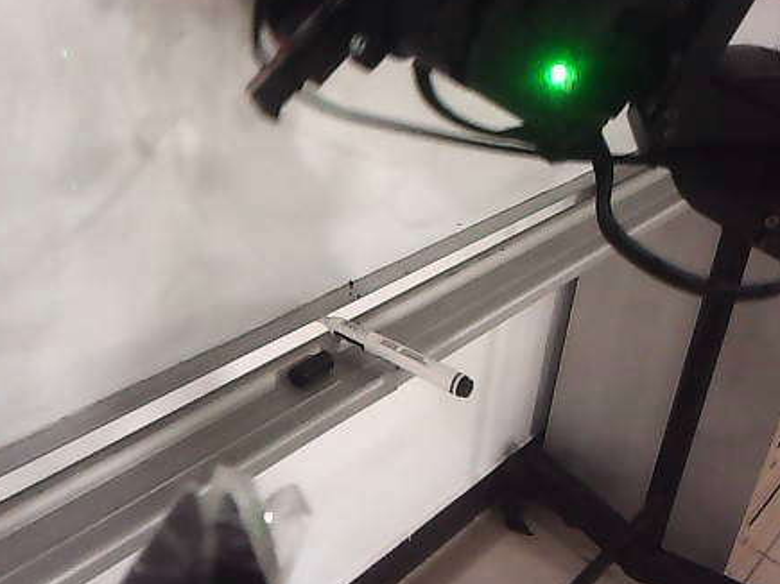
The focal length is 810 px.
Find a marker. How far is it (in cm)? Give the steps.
Pixel: (398, 357)
Opposite edges: (324, 317), (473, 392)
Size in the image = √((473 − 324)² + (392 − 317)²) = 167 px
Real size ≈ 12.0 cm
Depth = focal length × real size ÷ size in the image = 810 × 12.0 ÷ 167 = 58.2 cm
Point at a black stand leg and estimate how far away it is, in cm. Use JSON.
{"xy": [696, 387], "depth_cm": 151.2}
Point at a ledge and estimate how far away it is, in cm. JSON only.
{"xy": [232, 412], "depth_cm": 54.2}
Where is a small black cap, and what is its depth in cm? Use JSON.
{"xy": [309, 368], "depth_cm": 57.8}
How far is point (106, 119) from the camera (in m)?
0.42
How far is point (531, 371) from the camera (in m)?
1.71
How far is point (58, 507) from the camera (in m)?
0.47
